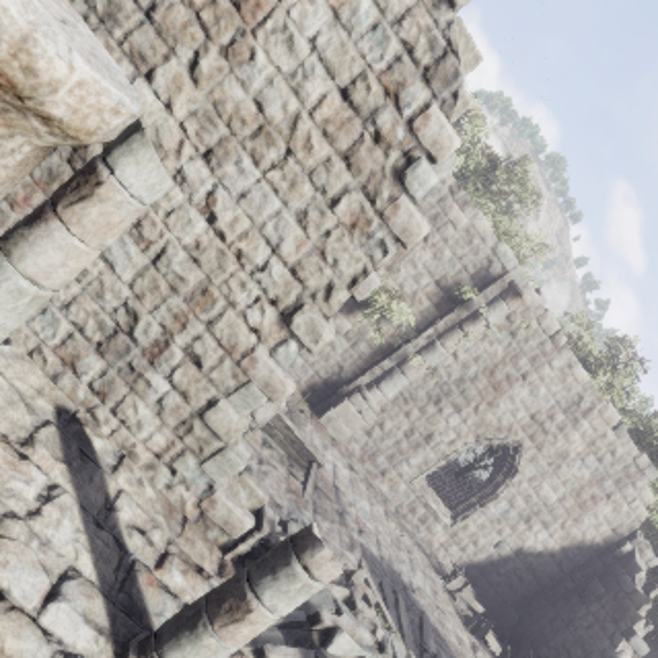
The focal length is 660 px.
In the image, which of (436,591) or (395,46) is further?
(436,591)

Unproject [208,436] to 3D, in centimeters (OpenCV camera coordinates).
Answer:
(-155, 143, 853)

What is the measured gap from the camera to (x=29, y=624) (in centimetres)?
546

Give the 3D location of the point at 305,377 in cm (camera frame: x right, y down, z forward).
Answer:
(-64, 142, 1854)

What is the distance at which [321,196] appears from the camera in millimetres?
7765

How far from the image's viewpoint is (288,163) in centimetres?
767

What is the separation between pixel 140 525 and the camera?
7800 mm

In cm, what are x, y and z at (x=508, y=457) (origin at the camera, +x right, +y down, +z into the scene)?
(549, 395, 1961)

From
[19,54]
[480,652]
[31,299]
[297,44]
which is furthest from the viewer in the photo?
[480,652]

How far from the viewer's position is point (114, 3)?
7.24 m

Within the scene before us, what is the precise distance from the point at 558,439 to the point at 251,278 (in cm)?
1425

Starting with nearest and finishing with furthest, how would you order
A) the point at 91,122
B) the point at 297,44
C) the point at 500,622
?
the point at 91,122 < the point at 297,44 < the point at 500,622

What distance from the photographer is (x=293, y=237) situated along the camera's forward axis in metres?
7.87

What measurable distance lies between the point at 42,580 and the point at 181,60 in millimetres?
5475

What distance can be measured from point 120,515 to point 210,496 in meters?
1.41

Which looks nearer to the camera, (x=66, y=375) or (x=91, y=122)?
(x=91, y=122)

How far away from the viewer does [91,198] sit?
189 inches

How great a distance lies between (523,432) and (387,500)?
4.51 m

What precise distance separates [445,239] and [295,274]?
10395 millimetres

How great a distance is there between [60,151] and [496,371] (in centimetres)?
1398

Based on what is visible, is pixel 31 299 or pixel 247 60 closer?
pixel 31 299

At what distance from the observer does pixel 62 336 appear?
8.09 metres

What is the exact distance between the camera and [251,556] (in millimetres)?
9275
